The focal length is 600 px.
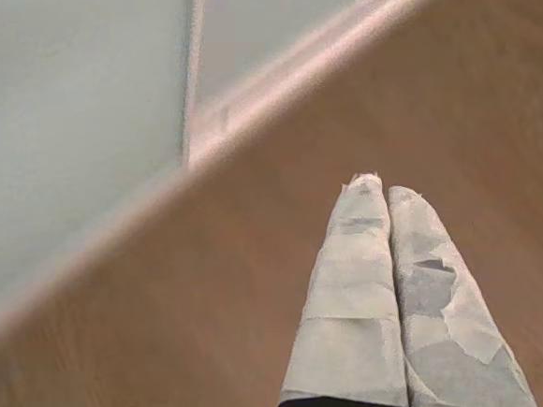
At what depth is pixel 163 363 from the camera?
0.863 m

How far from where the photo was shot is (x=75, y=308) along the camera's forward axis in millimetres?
859

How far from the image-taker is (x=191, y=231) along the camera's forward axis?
0.938m

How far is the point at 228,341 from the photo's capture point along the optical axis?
0.894m

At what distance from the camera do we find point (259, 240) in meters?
0.962

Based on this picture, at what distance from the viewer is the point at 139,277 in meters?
0.896

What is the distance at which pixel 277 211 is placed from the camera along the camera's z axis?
986mm

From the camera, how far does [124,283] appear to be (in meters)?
0.888

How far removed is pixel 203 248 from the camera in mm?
936
